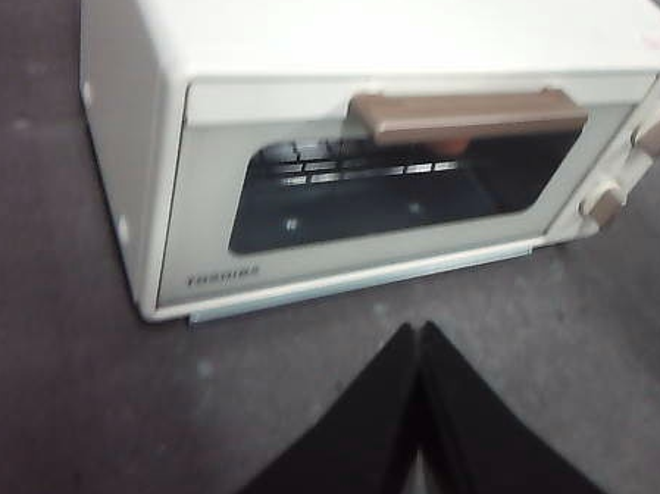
Left or right: where is the beige handle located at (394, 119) relative to the jaws?
Answer: It's left for the beige handle.
Compute the distance along the gripper's forward axis from the finger tips to the beige handle.
Answer: The beige handle: 0.191 metres.
